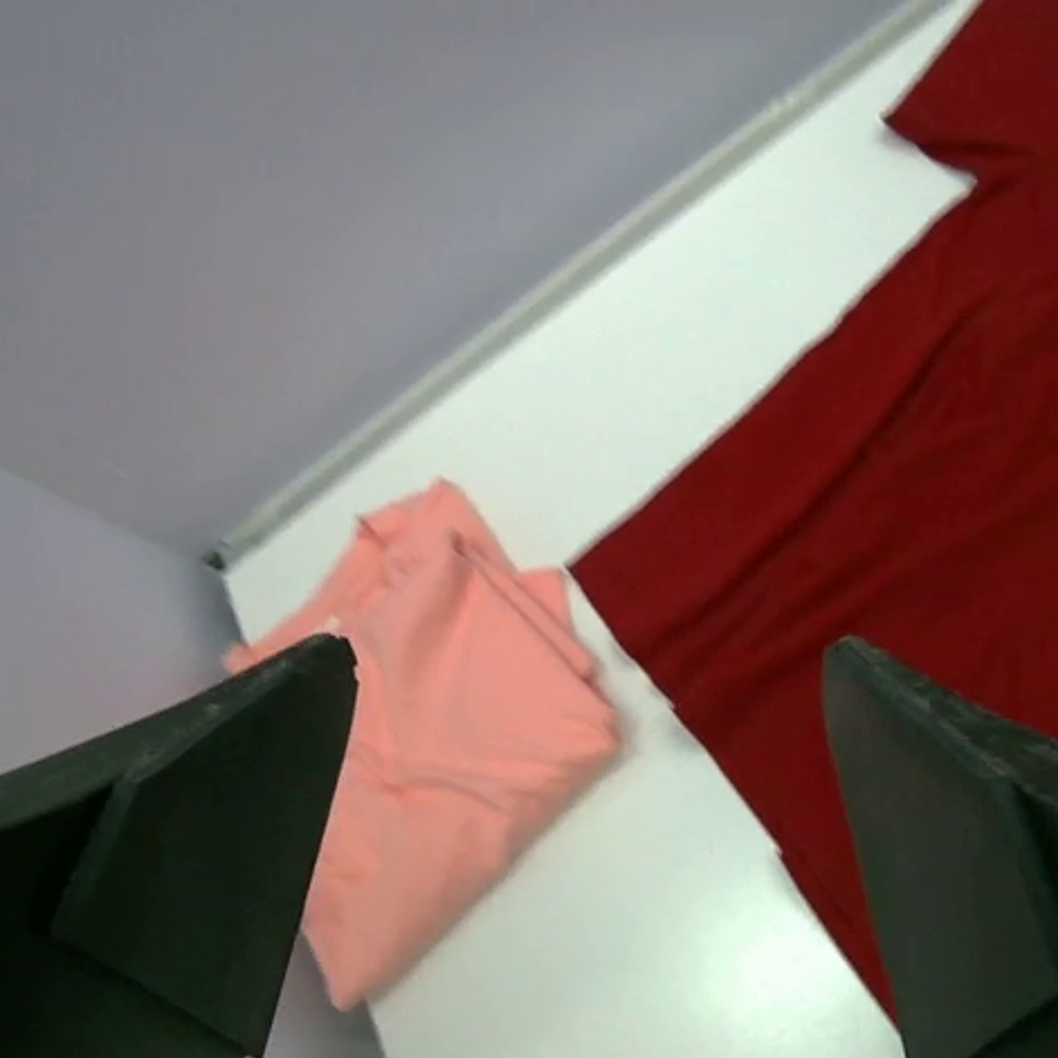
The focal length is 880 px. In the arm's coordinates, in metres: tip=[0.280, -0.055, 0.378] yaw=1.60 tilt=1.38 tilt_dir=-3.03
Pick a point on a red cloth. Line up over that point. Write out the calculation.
Red cloth: pixel (1041, 477)
Where the gripper would land: (881, 881)
Error right in the picture ≈ 0.119 m
Error up in the picture ≈ 0.209 m
Picture right, in the arm's axes = (cos(yaw), sin(yaw)) = (cos(1.60), sin(1.60)) = (-0.029, 1.000)
Picture up, in the arm's axes = (-sin(yaw), cos(yaw)) = (-1.000, -0.029)
Move = error right × picture right + error up × picture up = 0.119 × (-0.029, 1.000) + 0.209 × (-1.000, -0.029) = (-0.212, 0.113) m
New position = tip + move = (0.280, -0.055) + (-0.212, 0.113) = (0.068, 0.058) m
Length of the move = √((-0.212)² + 0.113²) = 0.240 m
Already lined up (within 0.02 m)? 0.240 ≥ 0.02, so no
